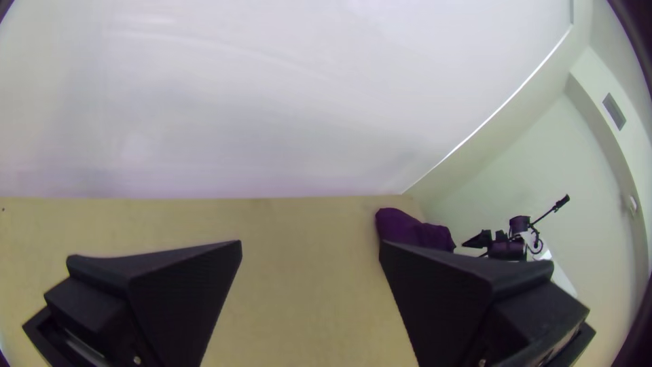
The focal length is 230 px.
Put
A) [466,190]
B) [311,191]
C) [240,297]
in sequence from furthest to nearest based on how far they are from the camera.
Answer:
[466,190] → [311,191] → [240,297]

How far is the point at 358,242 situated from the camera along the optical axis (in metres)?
0.55

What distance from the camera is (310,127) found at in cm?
52.7

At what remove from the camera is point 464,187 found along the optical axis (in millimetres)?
1682

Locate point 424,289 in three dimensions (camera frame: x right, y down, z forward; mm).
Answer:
(40, 36, 70)

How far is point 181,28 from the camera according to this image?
0.785 feet

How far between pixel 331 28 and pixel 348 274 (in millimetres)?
481

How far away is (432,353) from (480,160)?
5.424ft

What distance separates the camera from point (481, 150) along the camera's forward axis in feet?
3.62

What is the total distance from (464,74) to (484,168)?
4.541ft

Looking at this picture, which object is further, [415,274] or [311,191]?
[311,191]

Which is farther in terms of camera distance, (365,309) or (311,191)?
(311,191)

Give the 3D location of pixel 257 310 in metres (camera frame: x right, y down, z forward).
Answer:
(-0.084, 0.198, 0.336)

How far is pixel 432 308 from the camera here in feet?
0.21

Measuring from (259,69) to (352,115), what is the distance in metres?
0.27

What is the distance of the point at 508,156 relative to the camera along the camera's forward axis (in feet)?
4.42

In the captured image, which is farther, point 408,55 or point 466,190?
point 466,190

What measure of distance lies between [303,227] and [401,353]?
0.38 m

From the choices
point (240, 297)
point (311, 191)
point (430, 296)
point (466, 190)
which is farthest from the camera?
point (466, 190)

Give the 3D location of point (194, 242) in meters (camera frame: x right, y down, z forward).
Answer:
(-0.189, 0.089, 0.346)

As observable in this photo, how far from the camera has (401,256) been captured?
89 mm

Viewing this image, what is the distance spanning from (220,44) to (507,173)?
2024mm

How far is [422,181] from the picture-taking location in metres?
1.15
